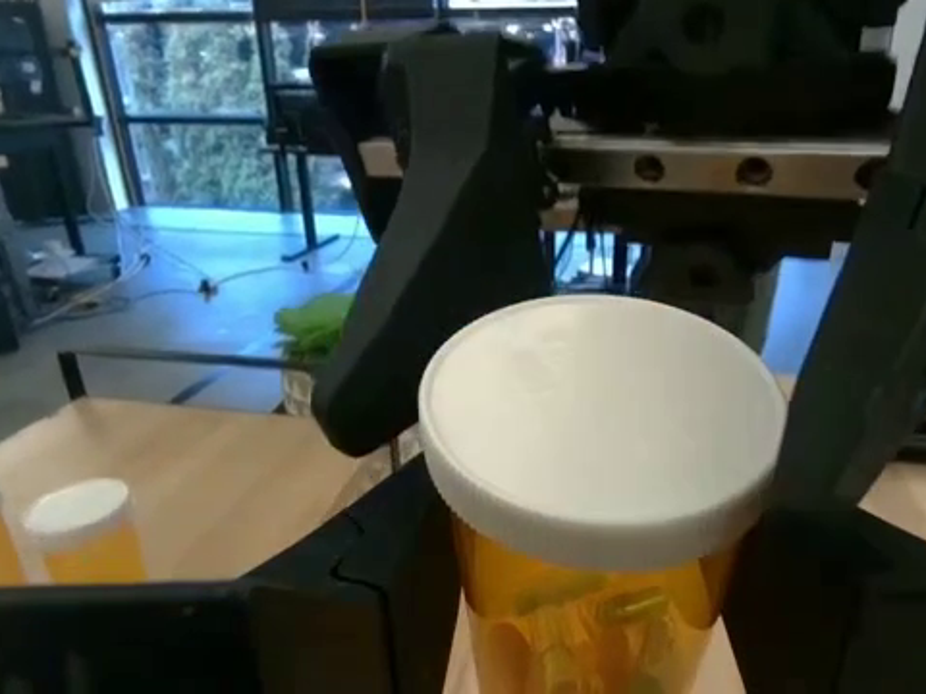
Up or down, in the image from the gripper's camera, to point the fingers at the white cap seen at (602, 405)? up
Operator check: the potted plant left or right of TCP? left
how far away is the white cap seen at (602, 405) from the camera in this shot 2.9 in
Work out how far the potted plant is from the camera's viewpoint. 18.9 in
